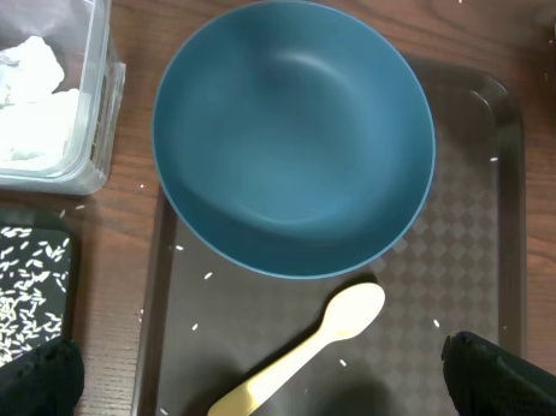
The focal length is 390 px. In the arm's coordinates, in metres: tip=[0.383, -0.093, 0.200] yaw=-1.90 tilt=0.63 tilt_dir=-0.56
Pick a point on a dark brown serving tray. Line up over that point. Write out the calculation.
Dark brown serving tray: pixel (368, 388)
Spot straight below the gripper: (213, 303)
Offset right in the picture ≈ 0.122 m
Offset up in the picture ≈ -0.065 m
Picture right, in the arm's axes = (cos(yaw), sin(yaw)) = (cos(-1.90), sin(-1.90)) = (-0.323, -0.946)
Picture up, in the arm's axes = (-sin(yaw), cos(yaw)) = (0.946, -0.323)
Move = offset right · picture right + offset up · picture up = 0.122 · (-0.323, -0.946) + (-0.065) · (0.946, -0.323) = (-0.101, -0.094) m
New position = tip + move = (0.383, -0.093) + (-0.101, -0.094) = (0.282, -0.187) m
Distance to move = √((-0.101)² + (-0.094)²) = 0.138 m
Lined up already (within 0.02 m)? 0.138 ≥ 0.02, so no
